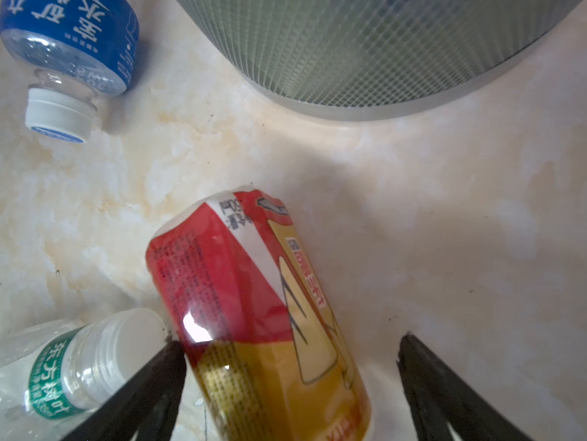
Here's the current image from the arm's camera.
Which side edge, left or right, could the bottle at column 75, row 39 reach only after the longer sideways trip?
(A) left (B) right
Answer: (B) right
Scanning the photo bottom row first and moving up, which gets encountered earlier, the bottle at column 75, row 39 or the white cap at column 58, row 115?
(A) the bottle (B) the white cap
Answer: (B) the white cap
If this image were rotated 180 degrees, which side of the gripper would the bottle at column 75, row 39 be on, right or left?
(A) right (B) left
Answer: (A) right
